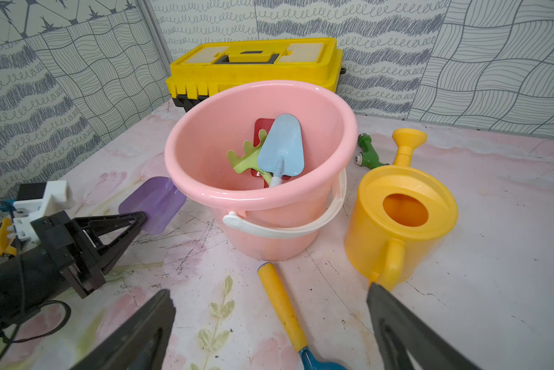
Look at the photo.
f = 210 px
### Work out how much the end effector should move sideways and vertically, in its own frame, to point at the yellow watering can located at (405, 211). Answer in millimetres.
Right by 156 mm; down by 48 mm

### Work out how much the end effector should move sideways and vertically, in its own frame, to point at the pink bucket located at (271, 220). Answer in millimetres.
Right by 2 mm; down by 32 mm

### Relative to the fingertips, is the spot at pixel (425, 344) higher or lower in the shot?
Lower

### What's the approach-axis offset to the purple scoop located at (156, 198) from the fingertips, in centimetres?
21 cm

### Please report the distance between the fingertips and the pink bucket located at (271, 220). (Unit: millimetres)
104 mm

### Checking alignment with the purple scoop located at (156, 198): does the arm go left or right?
Left

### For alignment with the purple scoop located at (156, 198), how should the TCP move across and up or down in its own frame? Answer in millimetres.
Left by 174 mm; down by 78 mm

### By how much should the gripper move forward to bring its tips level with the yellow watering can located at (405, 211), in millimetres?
137 mm

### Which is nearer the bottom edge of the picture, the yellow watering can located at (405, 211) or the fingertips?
The fingertips

